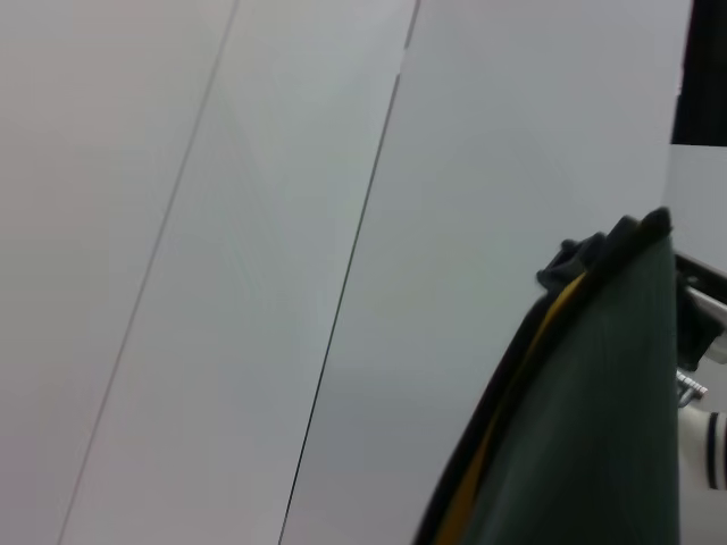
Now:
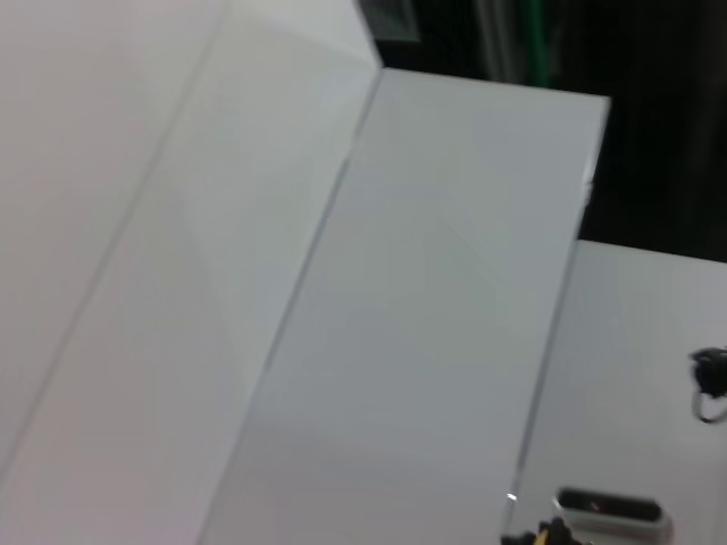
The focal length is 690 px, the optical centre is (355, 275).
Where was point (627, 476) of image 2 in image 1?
[717, 393]
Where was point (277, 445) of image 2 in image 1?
[362, 402]
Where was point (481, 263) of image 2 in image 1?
[565, 178]
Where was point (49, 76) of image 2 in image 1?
out of view
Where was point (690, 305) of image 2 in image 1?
out of view
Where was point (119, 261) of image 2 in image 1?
[180, 213]
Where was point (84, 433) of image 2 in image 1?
[166, 413]
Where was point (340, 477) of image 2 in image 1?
[437, 429]
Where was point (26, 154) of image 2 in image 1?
[63, 88]
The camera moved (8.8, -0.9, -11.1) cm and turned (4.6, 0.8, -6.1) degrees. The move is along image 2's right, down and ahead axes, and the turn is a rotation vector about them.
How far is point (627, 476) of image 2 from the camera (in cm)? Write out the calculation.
Same point in image 1: (717, 393)
Lens distortion: small
Corrected for the turn = (717, 393) rotated by (-4.6, -0.8, 6.1) degrees = (694, 488)
Parallax in x = 694 − 627 = 67 px
Pixels from centre = 694 − 355 = 339 px
Depth = (focal length × move right − pixels from centre × move ahead) / parallax = (690 × 8.8 − 339 × (-11.1)) / 67 = (6072 − (-3762.9)) / 67 = 9834.9 / 67 = 146.8 cm
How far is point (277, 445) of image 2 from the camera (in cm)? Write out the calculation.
Same point in image 1: (362, 402)
Lens distortion: small
Corrected for the turn = (362, 402) rotated by (-4.6, -0.8, 6.1) degrees = (336, 460)
Parallax in x = 336 − 277 = 59 px
Pixels from centre = 336 − 355 = -19 px
Depth = (focal length × move right − pixels from centre × move ahead) / parallax = (690 × 8.8 − (-19) × (-11.1)) / 59 = (6072 − 210.9) / 59 = 5861.1 / 59 = 99.3 cm
